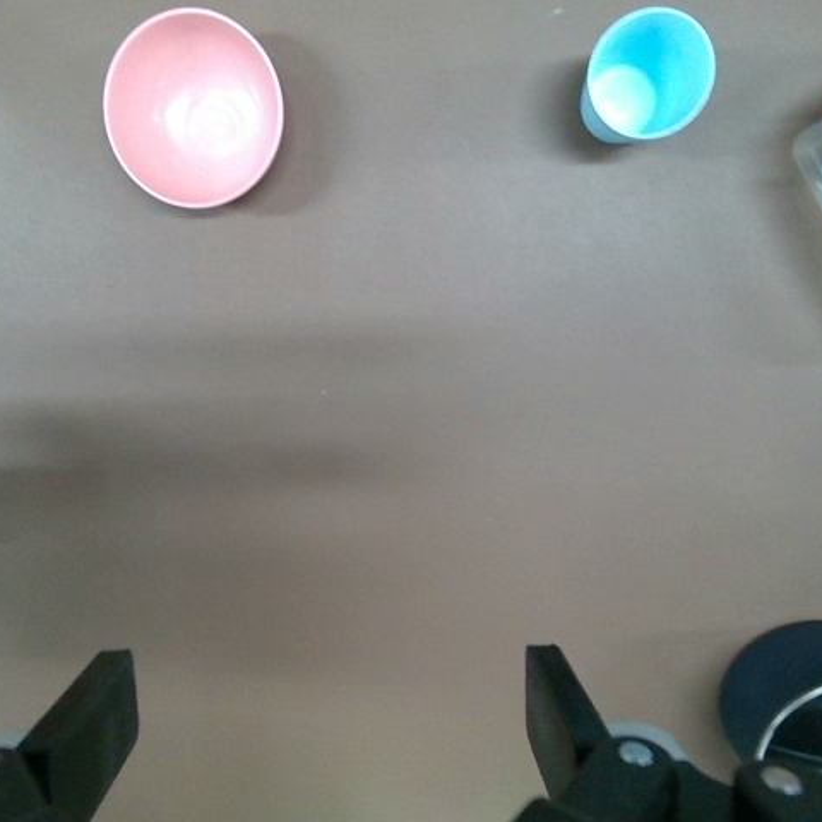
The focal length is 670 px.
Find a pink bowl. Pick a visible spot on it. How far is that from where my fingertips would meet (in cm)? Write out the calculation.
Where the fingertips would meet: pixel (333, 655), depth ≈ 16.4 cm
Pink bowl: pixel (194, 108), depth ≈ 50.8 cm
Ahead = object depth − fingertip depth = 50.8 − 16.4 = 34.4 cm
Right of the fingertips ≈ -13.0 cm
Down from the fingertips ≈ -29.5 cm
Straight-line distance = √(ahead² + right² + down²) = √(34.4² + (-13.0)² + (-29.5)²) = 47.1 cm
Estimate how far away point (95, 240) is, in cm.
55.2
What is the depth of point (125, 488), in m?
0.602
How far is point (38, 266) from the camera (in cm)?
56.2
